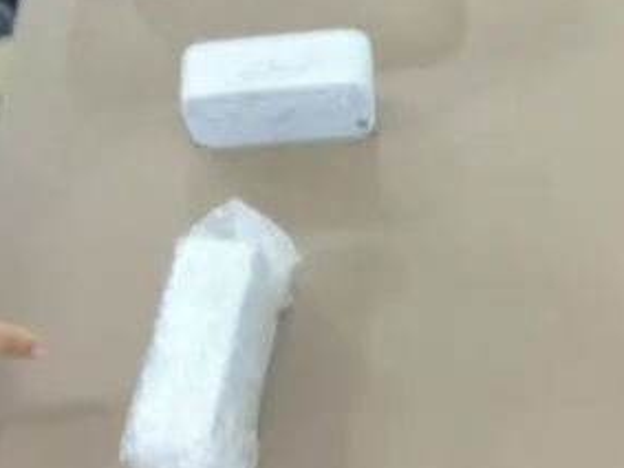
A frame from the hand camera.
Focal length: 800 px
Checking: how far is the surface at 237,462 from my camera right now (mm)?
Approximately 447 mm
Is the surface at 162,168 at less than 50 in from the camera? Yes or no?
Yes
